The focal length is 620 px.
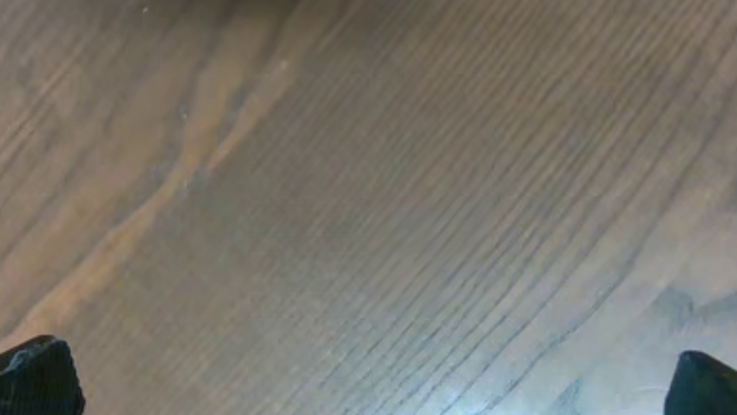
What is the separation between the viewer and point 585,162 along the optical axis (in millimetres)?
267

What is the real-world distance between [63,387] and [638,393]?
0.244 meters

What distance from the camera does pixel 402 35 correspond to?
272mm

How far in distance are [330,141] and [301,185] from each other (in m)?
0.024

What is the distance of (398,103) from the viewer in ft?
0.898

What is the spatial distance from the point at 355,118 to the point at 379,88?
0.018 metres

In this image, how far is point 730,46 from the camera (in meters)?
0.259

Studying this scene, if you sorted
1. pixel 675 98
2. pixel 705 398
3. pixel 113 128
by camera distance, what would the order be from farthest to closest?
pixel 113 128 → pixel 675 98 → pixel 705 398

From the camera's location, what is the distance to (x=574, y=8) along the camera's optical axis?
26.5 centimetres

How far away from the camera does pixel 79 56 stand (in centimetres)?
28.7

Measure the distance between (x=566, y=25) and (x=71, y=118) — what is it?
231 millimetres

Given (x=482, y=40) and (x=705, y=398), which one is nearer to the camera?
(x=705, y=398)

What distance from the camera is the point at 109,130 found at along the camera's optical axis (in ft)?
0.942

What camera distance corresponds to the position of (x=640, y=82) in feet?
0.864

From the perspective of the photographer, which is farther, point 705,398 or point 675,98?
point 675,98

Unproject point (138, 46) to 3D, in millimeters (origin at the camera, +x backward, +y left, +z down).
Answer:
(-284, 108, -75)

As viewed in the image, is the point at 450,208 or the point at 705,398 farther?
the point at 450,208

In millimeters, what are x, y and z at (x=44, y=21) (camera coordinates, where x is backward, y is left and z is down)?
(-288, 155, -89)

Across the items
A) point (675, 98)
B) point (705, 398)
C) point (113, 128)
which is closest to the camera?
point (705, 398)

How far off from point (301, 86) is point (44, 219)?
139 millimetres

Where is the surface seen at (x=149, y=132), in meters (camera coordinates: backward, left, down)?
(-0.285, 0.102, -0.035)

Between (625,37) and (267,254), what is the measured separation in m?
0.184

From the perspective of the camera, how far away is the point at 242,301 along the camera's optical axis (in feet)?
0.934
